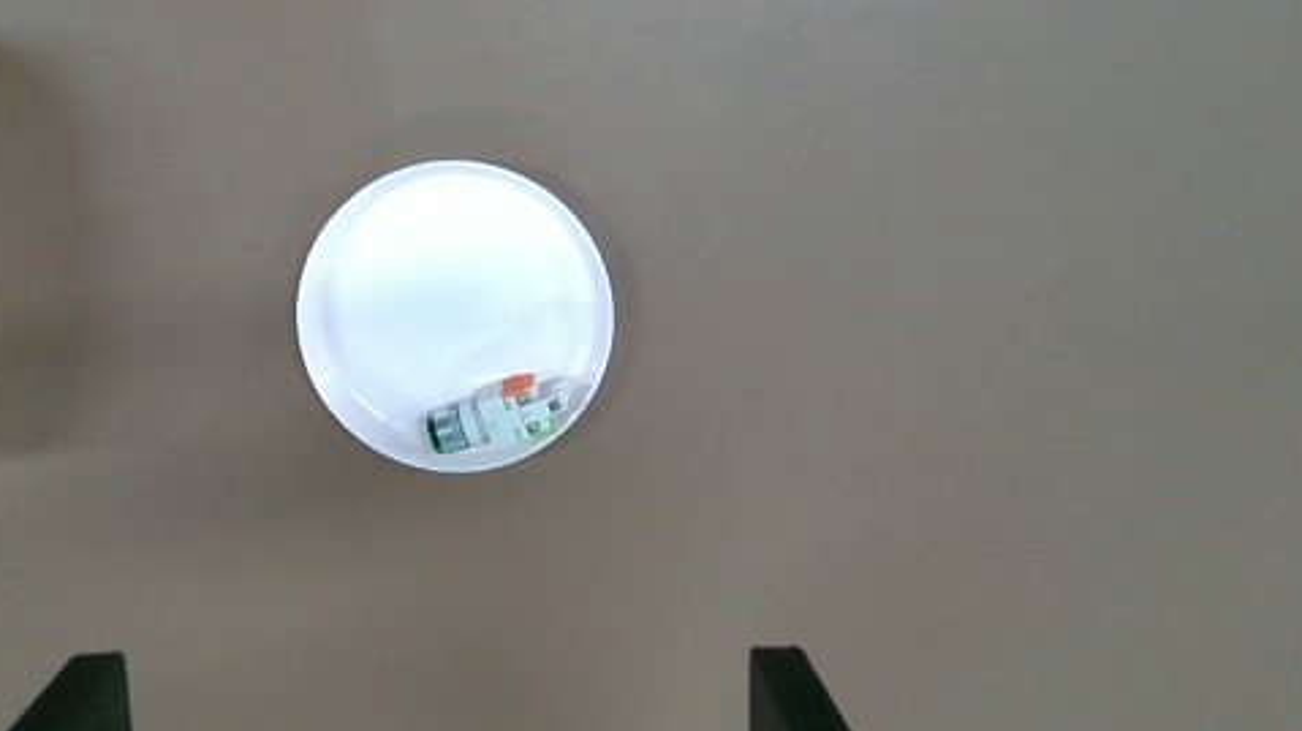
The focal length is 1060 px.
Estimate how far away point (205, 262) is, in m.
0.63
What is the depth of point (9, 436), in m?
0.65
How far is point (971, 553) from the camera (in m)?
0.64
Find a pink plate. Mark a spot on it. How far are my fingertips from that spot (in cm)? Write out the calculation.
Where the fingertips would meet: pixel (440, 667), depth ≈ 16.4 cm
Pink plate: pixel (455, 294), depth ≈ 61.9 cm
Forward = object depth − fingertip depth = 61.9 − 16.4 = 45.5 cm
Right of the fingertips ≈ -2.1 cm
Down from the fingertips ≈ -5.4 cm
Total distance = √(forward² + right² + down²) = √(45.5² + (-2.1)² + (-5.4)²) = 45.9 cm
